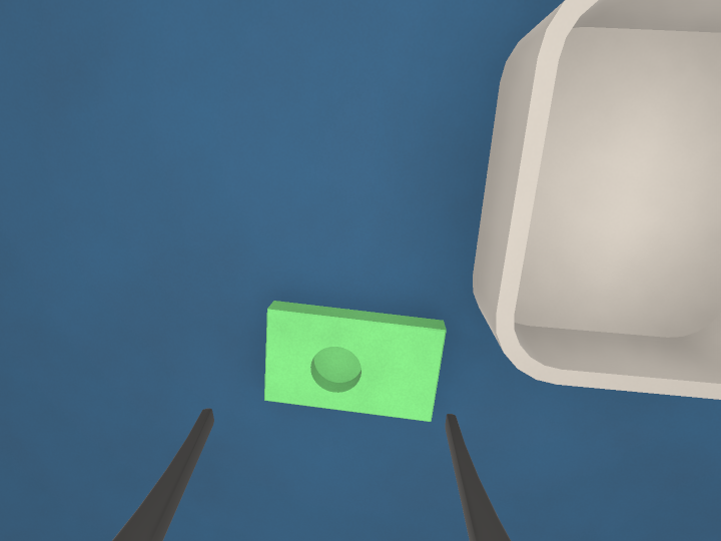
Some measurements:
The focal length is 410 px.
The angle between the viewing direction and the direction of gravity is 17 deg.
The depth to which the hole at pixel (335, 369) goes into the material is 0.7 cm.
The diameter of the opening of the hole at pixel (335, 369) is 1.9 cm.
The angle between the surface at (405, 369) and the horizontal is 0 deg.
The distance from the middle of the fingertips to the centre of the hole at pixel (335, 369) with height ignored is 0.4 cm.
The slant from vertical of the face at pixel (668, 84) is 90 deg.
